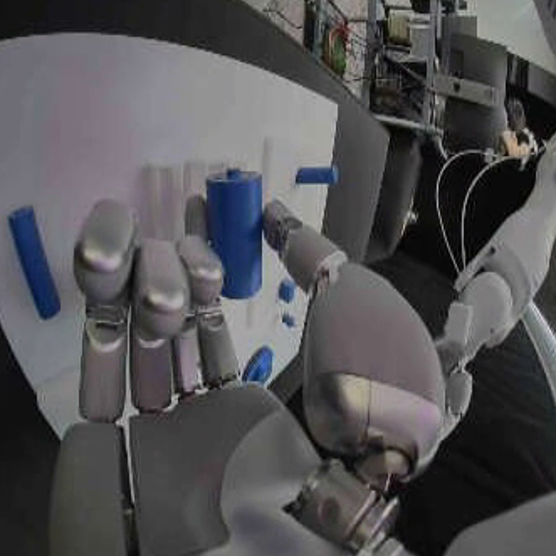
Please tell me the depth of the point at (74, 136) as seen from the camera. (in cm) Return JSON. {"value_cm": 7.7}
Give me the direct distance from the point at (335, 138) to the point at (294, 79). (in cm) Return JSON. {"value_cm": 12.6}
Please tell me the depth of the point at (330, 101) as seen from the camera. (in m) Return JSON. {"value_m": 0.267}
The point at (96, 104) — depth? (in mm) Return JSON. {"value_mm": 81}
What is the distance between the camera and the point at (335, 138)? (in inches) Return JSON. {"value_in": 12.3}
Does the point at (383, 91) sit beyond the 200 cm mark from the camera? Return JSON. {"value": false}
